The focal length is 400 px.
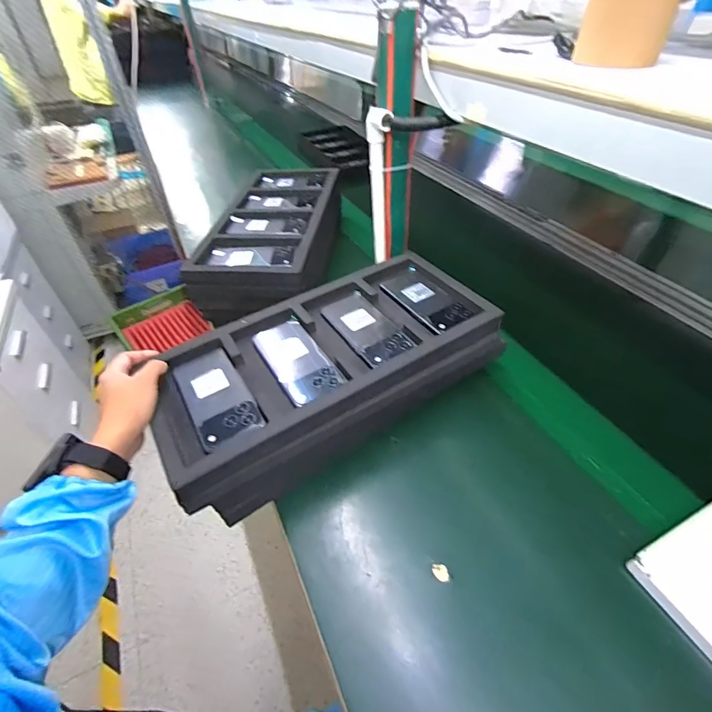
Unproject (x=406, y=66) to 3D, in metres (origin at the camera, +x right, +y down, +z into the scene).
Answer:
(0.072, -0.416, 0.575)

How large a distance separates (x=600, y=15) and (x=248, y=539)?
1.34 metres

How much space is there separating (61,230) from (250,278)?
180.4 cm

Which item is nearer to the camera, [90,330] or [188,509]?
[188,509]

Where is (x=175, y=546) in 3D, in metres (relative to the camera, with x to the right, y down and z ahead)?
(-0.569, 0.600, 1.258)

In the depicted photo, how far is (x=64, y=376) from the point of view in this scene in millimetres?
1482

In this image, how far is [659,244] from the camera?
1.23m

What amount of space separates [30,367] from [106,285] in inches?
43.53

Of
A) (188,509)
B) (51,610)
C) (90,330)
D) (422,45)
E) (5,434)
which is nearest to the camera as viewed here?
(51,610)

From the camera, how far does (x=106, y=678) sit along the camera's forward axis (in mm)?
1009

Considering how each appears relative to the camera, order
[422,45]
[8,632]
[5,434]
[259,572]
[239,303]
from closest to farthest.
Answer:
[8,632] < [422,45] < [239,303] < [259,572] < [5,434]

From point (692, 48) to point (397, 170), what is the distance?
1.286 feet

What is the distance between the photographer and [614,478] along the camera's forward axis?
1.750 feet

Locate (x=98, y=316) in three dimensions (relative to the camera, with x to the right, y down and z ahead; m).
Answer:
(-1.472, -0.227, 2.285)

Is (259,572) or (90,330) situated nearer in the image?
(259,572)

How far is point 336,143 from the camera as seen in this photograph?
165.4cm

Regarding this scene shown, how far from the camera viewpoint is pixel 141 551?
1254mm

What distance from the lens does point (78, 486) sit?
394mm

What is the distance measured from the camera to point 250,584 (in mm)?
1143

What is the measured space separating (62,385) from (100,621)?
2.583 feet

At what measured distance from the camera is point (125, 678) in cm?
101.4

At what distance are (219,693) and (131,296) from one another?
2016mm

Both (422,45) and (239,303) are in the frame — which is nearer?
(422,45)
